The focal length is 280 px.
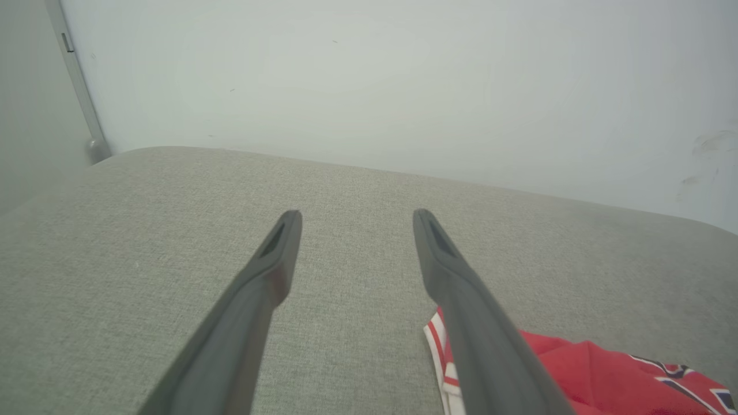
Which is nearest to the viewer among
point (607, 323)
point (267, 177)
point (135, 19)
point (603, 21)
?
point (607, 323)

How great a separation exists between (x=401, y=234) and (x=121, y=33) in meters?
0.705

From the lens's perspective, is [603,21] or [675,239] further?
[603,21]

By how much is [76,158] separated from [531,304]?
3.011ft

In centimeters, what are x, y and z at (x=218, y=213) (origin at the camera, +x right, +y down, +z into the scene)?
(-15.7, 1.7, 29.7)

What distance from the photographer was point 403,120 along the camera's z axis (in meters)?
0.596

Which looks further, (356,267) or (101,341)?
(356,267)

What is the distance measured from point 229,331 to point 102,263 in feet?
0.827

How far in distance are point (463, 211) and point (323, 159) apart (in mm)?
387

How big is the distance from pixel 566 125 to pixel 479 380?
68.1 centimetres

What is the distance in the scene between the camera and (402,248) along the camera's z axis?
284 millimetres

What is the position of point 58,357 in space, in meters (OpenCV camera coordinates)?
(-0.192, 0.100, 0.162)

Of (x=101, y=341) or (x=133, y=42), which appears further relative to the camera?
(x=133, y=42)

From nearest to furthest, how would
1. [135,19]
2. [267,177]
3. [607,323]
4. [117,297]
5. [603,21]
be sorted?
1. [117,297]
2. [607,323]
3. [267,177]
4. [603,21]
5. [135,19]

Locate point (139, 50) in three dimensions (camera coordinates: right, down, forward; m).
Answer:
(-0.473, -0.307, 0.567)

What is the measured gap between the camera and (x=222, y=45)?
55.1 cm

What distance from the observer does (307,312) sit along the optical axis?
212 mm

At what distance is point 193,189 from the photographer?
1.087 feet

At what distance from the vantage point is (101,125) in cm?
66.8

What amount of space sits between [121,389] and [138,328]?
0.040 m

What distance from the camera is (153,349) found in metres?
0.175

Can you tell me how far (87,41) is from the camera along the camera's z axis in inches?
22.21

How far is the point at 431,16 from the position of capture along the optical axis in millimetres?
497
